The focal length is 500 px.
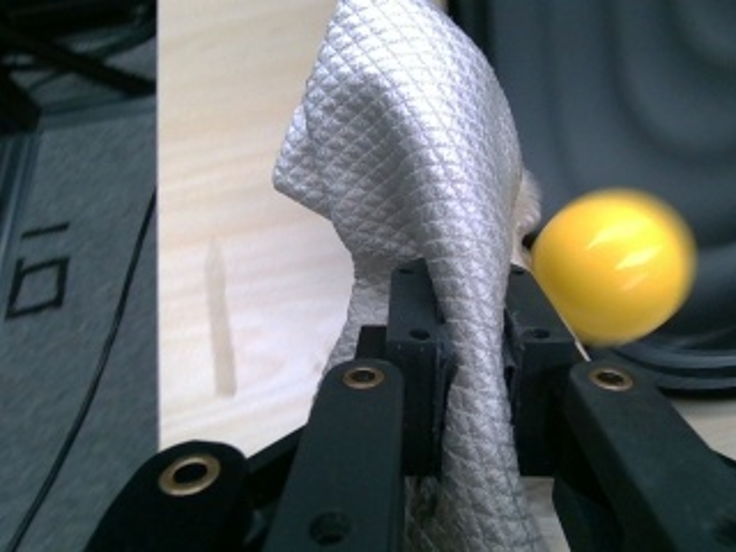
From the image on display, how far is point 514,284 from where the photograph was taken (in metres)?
0.096

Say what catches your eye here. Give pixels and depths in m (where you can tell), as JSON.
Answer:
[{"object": "yellow knob", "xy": [612, 267]}, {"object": "grey quilted cloth", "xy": [422, 173], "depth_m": 0.088}]

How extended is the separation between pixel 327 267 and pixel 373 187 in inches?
6.47

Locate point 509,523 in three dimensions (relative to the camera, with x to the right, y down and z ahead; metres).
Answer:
(0.021, 0.037, 0.073)

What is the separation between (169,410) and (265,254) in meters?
0.090

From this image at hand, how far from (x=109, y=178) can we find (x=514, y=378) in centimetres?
126.6

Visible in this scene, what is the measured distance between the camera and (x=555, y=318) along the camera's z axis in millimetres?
84

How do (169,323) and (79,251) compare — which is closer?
(169,323)

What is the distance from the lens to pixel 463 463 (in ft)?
0.253

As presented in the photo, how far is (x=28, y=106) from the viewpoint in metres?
1.258

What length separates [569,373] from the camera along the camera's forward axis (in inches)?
2.79

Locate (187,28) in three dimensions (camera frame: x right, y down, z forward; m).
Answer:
(-0.132, -0.183, 0.378)

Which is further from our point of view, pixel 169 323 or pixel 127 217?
pixel 127 217

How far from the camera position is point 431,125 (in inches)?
3.36

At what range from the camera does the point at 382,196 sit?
0.105 meters

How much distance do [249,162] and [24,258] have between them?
3.297ft

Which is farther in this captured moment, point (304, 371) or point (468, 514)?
point (304, 371)

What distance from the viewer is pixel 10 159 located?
121.9cm
